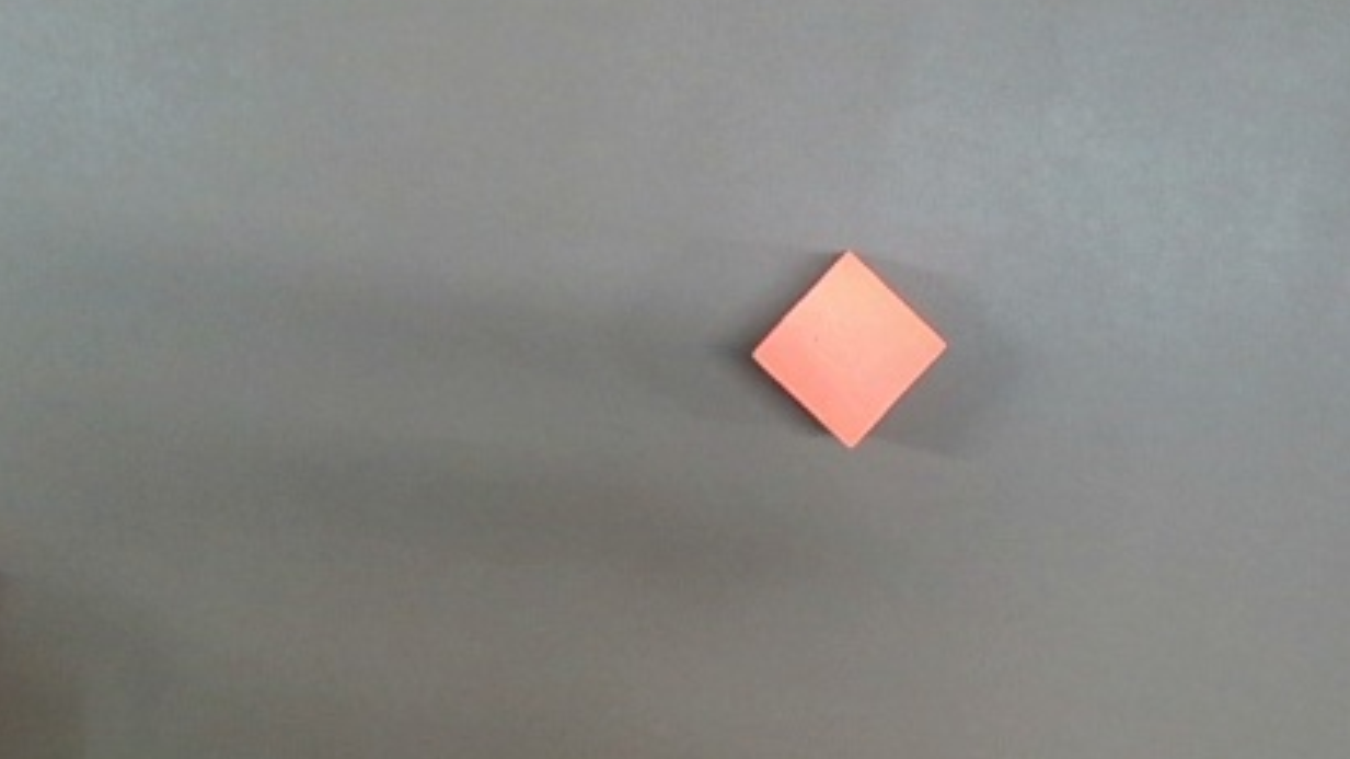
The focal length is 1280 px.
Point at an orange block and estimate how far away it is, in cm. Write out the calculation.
Position in the image: (849, 353)
Opposite edges: (800, 403), (898, 297)
Span in pixels = sqrt((898 - 800)^2 + (403 - 297)^2) = 144 px
Physical span: about 6.2 cm
Distance = focal length * physical span / span in pixels = 1280 * 6.2 / 144 = 55.1 cm
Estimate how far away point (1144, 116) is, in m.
0.582
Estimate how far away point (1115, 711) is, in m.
0.620
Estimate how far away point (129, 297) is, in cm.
61.9
